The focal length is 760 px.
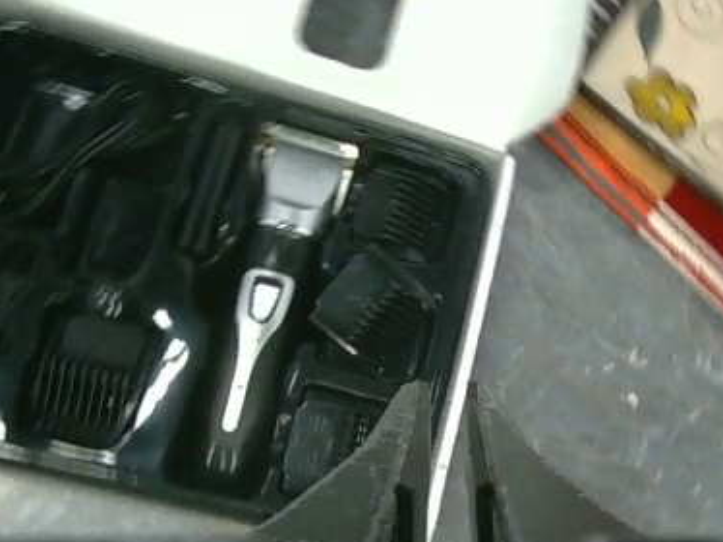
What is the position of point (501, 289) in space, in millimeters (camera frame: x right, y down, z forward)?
(81, 11, 431)

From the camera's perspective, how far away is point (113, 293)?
0.37 meters

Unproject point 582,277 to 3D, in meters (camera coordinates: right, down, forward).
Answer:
(0.132, 0.004, 0.437)

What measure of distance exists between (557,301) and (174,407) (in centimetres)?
21.8

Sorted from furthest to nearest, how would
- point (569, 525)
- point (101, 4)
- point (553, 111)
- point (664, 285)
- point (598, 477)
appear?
point (664, 285)
point (598, 477)
point (101, 4)
point (553, 111)
point (569, 525)

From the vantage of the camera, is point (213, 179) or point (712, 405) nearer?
point (213, 179)

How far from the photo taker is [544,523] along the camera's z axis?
0.255 feet

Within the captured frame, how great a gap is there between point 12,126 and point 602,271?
0.33 metres

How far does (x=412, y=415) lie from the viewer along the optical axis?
0.402 ft

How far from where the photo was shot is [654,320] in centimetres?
43.5

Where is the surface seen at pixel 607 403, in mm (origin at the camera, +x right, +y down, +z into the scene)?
(142, 77, 421)

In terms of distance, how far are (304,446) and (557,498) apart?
0.922ft

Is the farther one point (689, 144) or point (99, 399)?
point (689, 144)

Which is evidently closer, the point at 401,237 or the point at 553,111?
the point at 553,111

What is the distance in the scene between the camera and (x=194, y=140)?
38.1cm

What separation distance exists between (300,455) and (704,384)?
0.24 m

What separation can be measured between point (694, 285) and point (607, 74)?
13.8 centimetres

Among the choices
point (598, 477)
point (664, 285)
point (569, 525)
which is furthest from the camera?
point (664, 285)

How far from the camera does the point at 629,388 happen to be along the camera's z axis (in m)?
0.42

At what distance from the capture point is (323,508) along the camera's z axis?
87mm

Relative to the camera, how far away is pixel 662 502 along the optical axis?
1.349 feet

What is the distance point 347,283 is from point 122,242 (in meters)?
0.12

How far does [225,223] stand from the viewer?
37.4 centimetres
